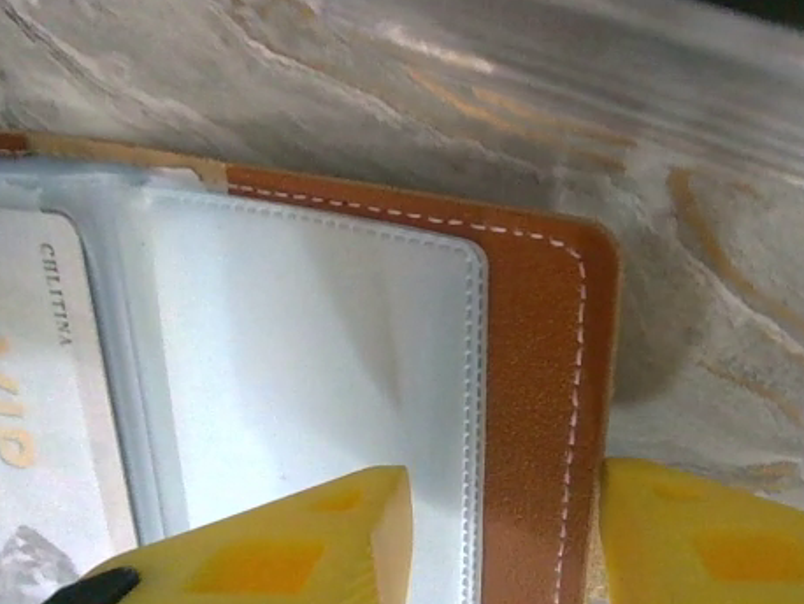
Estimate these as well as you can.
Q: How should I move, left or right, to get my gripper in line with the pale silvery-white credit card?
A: left
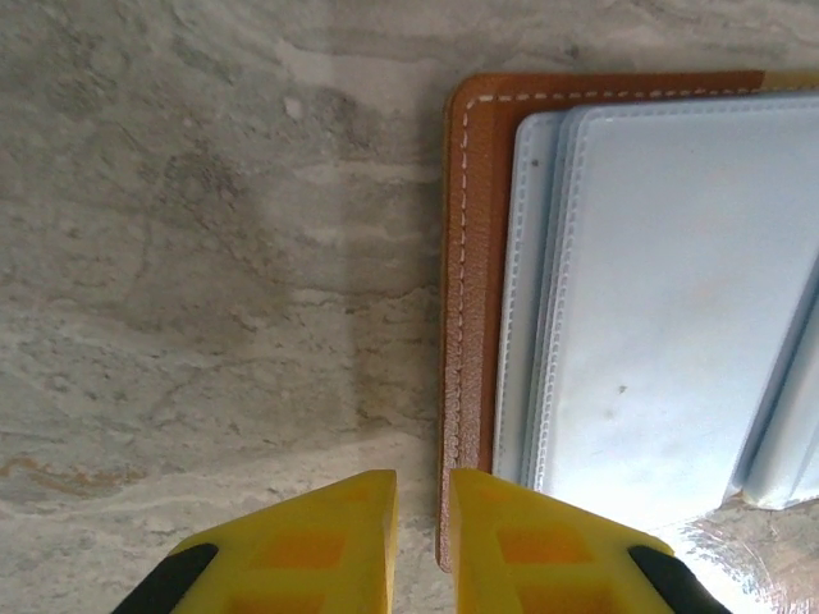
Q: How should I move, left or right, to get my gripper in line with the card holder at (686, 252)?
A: right
